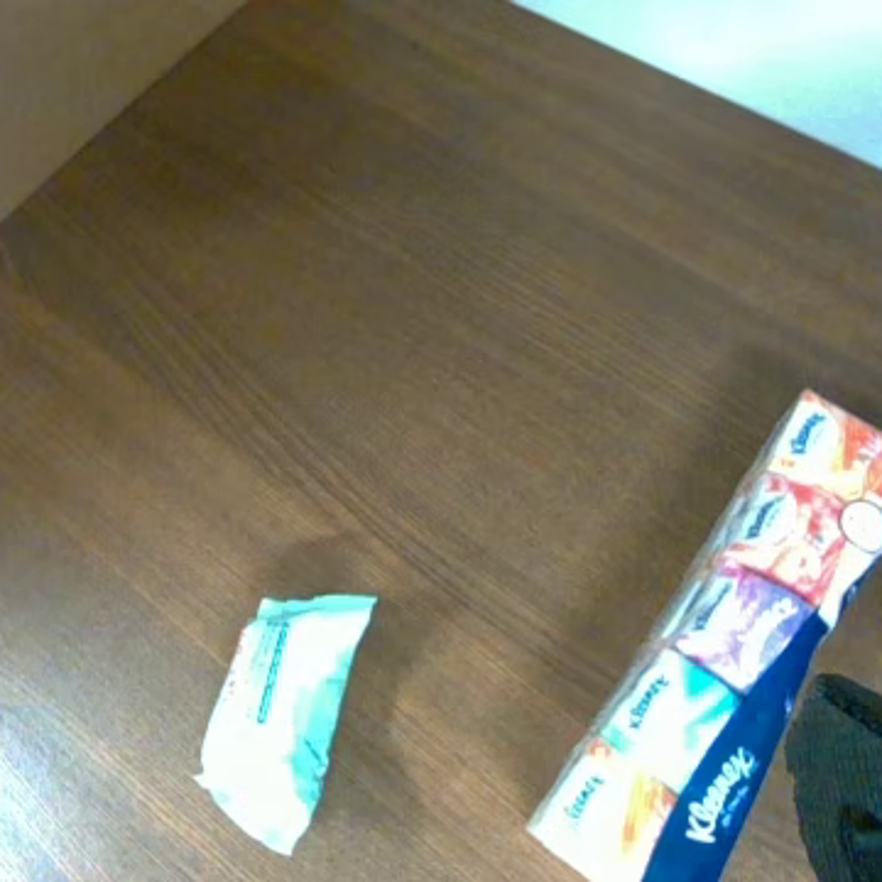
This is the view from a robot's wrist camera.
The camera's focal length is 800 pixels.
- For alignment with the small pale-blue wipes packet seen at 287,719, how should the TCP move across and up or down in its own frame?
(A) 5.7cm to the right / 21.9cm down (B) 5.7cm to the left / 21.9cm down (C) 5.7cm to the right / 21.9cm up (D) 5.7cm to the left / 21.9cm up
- (B)
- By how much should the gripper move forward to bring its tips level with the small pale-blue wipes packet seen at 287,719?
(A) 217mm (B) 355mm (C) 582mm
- (A)
